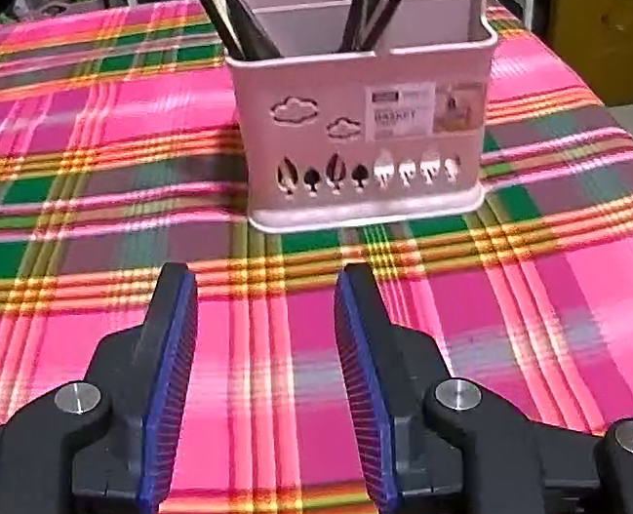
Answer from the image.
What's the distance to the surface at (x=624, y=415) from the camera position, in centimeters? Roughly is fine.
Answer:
25 centimeters.
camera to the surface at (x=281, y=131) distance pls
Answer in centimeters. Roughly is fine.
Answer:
32 centimeters.
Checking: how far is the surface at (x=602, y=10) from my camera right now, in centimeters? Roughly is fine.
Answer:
150 centimeters.
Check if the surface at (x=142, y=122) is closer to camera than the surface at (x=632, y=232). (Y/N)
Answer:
N.
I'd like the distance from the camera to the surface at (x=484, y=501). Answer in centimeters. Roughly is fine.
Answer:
7 centimeters.
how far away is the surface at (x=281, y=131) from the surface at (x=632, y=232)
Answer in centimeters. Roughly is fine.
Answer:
22 centimeters.
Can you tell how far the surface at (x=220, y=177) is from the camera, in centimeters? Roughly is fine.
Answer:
40 centimeters.
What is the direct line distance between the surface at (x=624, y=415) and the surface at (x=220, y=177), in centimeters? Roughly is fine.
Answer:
29 centimeters.
